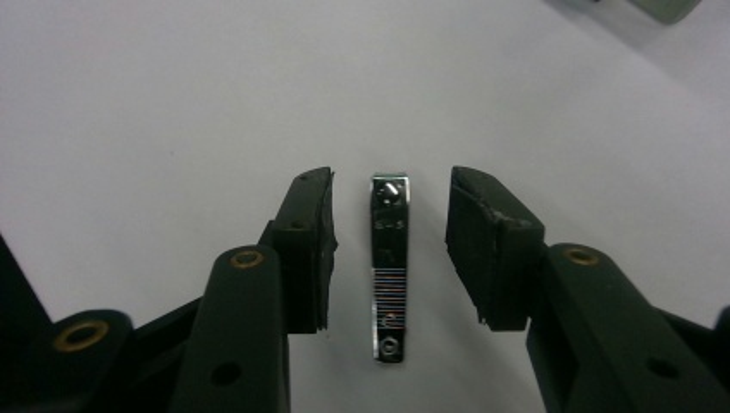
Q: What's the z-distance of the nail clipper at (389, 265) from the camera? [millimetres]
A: approx. 115 millimetres
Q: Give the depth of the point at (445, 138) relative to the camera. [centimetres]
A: approx. 13.0 centimetres
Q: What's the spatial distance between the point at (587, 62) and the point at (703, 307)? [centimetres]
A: approx. 8.5 centimetres
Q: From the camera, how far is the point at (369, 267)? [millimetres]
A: approx. 123 millimetres
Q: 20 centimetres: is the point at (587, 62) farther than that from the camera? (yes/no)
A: no
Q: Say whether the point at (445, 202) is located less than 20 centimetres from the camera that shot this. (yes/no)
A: yes
